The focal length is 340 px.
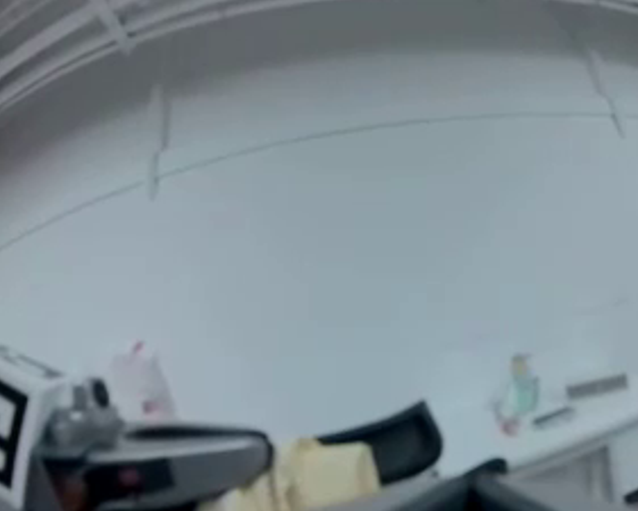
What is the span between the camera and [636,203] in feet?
4.11

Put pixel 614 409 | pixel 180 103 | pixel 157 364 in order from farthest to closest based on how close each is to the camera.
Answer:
pixel 180 103, pixel 157 364, pixel 614 409

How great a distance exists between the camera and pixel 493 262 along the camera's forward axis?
53.56 inches

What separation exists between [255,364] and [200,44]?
6.220 ft

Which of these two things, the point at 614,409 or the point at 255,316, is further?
the point at 255,316

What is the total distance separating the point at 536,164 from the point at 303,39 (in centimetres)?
148.2

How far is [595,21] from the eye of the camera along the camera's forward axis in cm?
161.9

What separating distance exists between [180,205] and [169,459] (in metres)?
1.73

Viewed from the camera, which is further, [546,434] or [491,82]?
[491,82]

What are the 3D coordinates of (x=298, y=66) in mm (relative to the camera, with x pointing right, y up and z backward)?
(-166, 1012, -1887)

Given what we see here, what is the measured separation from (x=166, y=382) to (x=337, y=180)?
1187 millimetres

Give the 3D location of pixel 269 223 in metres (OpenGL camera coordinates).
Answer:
(-0.222, 0.140, -1.633)

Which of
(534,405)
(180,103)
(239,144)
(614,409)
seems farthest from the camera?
(180,103)

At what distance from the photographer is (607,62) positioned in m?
1.52

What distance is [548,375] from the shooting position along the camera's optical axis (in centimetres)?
118.5

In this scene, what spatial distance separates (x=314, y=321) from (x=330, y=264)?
9.81 inches

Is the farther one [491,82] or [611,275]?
[491,82]

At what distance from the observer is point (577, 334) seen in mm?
1190

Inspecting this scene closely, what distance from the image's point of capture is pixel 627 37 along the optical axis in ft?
5.05

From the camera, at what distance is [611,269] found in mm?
1213

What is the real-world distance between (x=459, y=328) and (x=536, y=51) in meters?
1.72

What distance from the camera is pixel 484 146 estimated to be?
1.50 meters

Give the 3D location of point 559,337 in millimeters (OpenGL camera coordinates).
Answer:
(1029, -350, -1210)
